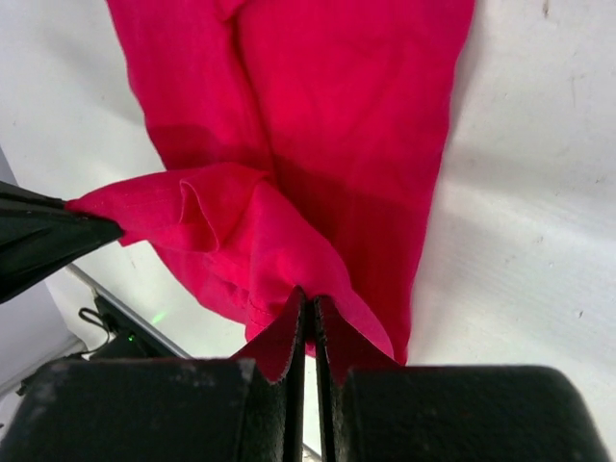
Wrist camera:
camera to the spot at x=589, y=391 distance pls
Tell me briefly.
Roughly 19.3 cm.
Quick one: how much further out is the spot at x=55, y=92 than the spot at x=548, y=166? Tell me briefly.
That's about 19.5 cm.
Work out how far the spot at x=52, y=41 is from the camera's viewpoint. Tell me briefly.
That's 30.5 cm.
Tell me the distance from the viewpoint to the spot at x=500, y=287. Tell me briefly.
Its depth is about 19.1 cm.
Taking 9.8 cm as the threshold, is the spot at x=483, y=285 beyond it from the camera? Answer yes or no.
yes
